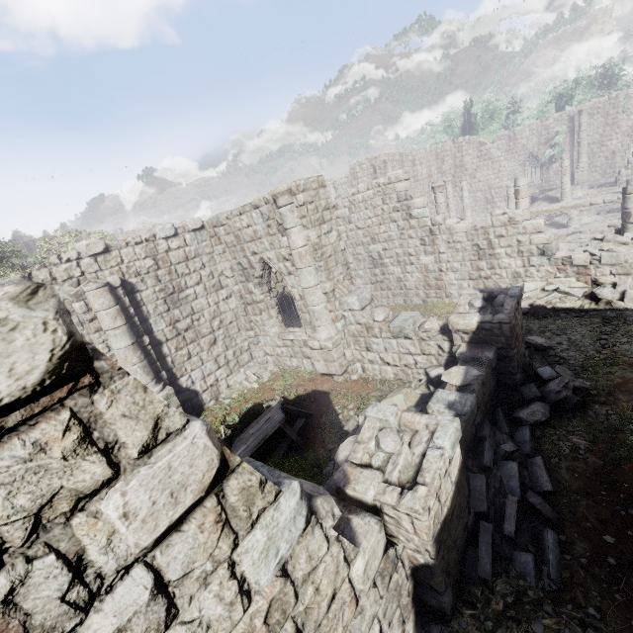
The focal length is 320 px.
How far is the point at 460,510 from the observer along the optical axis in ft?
14.6

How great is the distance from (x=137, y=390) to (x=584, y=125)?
42.2 m

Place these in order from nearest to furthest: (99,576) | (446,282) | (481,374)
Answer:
(99,576) < (481,374) < (446,282)

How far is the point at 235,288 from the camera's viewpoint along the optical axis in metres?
12.7

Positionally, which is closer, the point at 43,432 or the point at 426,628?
the point at 43,432

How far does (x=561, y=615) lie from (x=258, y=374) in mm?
10882

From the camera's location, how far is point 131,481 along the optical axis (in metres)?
1.56

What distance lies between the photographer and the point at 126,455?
1590 millimetres

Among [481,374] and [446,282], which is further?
[446,282]

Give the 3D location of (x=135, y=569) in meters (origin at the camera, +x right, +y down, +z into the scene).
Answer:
(-0.93, 1.30, 1.62)

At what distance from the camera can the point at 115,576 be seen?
61.2 inches

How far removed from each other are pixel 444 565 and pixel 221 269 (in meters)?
11.3

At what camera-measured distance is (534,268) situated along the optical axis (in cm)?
1186

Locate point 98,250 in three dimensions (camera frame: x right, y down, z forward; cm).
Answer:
(-650, -196, 943)

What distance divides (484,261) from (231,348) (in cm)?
1090

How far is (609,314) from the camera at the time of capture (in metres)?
9.69

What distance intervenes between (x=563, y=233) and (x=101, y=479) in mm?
19066

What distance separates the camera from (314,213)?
363 inches

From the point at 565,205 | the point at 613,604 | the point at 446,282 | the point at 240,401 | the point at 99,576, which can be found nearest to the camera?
the point at 99,576

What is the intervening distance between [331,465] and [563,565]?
4.22 metres

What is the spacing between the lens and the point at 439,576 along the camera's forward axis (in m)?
3.88

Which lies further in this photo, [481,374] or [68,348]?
[481,374]

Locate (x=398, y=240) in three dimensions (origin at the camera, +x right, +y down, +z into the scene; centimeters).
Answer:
(385, -357, 1495)
